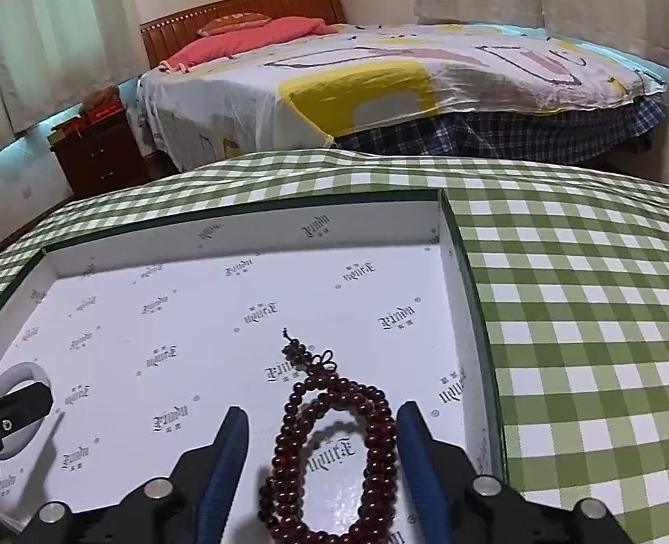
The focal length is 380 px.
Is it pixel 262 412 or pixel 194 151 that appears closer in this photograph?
pixel 262 412

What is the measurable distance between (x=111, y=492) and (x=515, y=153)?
73.9 cm

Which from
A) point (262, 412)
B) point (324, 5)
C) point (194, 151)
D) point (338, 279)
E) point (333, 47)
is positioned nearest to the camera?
point (262, 412)

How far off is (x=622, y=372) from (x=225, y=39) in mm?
2144

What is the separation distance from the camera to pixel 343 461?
0.418 feet

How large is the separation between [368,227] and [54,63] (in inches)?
94.33

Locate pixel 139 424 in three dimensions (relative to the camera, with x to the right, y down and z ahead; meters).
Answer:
(-0.093, 0.070, 0.151)

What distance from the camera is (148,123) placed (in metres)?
1.835

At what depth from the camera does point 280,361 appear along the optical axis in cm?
17.1

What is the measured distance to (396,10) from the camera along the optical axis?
6.214 feet

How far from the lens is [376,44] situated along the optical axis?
759 mm

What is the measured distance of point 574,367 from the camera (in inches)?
5.68

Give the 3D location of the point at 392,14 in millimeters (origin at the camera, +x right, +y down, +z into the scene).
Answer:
(369, -1627, 1938)

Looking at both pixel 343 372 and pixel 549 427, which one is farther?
pixel 343 372

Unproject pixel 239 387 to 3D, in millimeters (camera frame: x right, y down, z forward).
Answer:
(-43, 52, 161)

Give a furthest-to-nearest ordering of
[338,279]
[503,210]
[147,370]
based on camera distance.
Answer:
[503,210] > [338,279] > [147,370]

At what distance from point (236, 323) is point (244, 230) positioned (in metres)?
0.069

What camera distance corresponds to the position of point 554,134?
2.173 ft

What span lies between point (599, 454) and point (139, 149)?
87.41 inches

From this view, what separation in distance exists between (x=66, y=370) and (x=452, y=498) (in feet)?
0.741

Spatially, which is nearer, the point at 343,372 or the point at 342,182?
the point at 343,372

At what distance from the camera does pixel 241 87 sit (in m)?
0.486

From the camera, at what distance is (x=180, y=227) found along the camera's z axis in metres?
0.241
